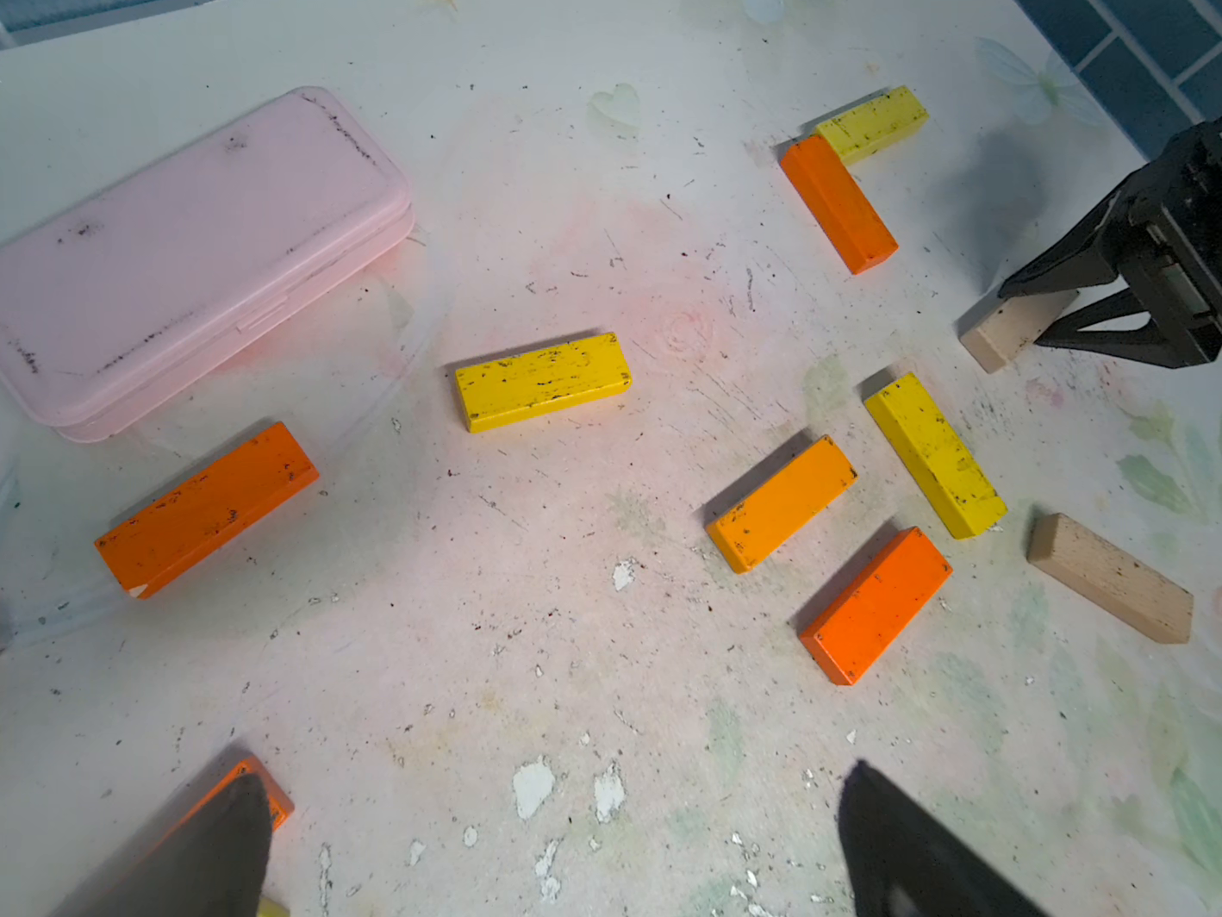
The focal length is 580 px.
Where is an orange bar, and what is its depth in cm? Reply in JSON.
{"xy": [816, 171], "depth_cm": 36.5}
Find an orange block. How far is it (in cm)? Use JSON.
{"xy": [857, 627], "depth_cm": 29.1}
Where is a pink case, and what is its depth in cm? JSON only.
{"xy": [138, 290], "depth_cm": 26.1}
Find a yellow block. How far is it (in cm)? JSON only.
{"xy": [925, 441], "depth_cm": 32.6}
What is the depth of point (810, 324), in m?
0.35
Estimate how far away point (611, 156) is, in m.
0.36
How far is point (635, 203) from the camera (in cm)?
35.6
